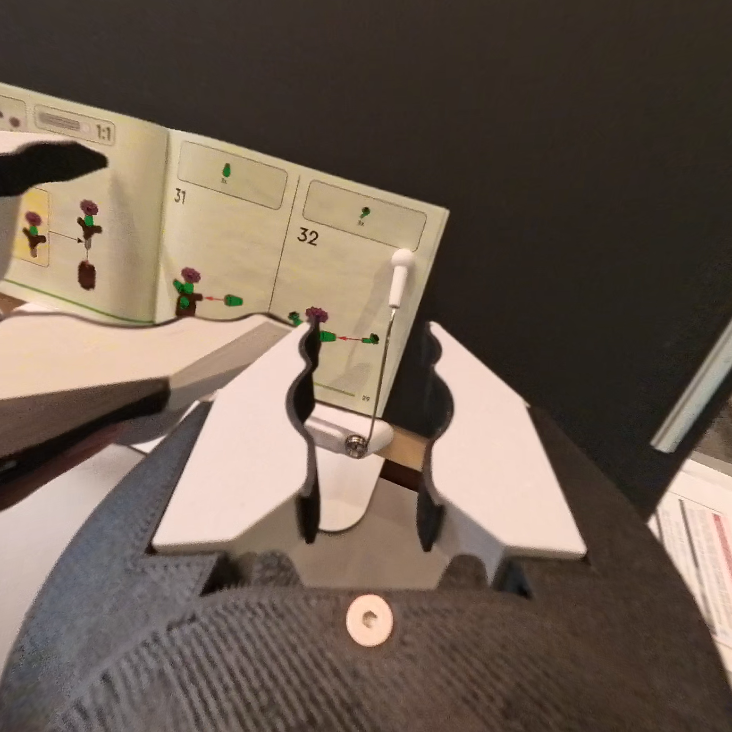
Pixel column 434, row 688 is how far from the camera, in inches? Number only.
1.8
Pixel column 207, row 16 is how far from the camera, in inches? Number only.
6.1
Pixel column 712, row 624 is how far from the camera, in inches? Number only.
11.4
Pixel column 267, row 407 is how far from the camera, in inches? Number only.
3.6
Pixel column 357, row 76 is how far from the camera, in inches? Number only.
5.9
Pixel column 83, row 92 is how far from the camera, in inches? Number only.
6.9
